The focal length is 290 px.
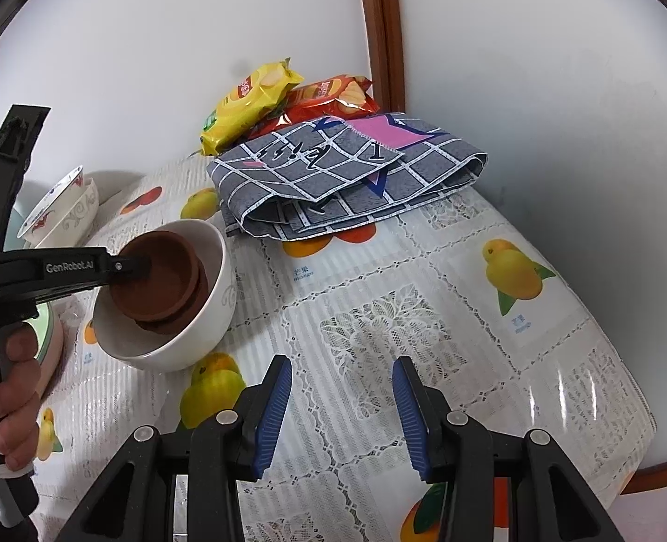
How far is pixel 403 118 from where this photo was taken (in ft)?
1.056

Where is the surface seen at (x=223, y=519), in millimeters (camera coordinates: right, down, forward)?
(-22, 46, 36)

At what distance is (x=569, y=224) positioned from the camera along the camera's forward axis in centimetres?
27.0

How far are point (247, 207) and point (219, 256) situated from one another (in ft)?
0.135

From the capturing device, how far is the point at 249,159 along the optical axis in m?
0.304

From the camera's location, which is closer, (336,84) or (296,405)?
(296,405)

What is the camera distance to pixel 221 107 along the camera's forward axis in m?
0.377

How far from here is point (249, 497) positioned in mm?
127

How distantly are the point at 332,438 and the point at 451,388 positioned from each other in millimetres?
77

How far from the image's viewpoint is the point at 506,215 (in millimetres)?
386

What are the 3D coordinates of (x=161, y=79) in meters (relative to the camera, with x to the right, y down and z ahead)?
(-0.313, -0.354, 0.365)

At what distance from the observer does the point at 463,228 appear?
238mm

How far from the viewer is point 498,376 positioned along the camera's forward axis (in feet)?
0.491

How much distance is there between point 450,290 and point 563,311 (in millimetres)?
99

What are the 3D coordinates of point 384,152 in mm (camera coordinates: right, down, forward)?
(54, -127, 285)

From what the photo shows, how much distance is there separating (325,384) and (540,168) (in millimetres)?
364

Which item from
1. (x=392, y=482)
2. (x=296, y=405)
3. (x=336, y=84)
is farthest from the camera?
(x=336, y=84)

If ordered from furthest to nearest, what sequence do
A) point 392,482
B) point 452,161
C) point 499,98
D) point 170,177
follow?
1. point 170,177
2. point 499,98
3. point 452,161
4. point 392,482

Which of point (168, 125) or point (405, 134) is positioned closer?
point (405, 134)

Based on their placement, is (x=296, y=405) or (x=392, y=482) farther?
(x=296, y=405)

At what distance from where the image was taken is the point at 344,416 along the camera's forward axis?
0.513 feet

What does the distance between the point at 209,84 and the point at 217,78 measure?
0.019 metres

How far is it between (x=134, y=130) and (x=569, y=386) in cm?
69.8
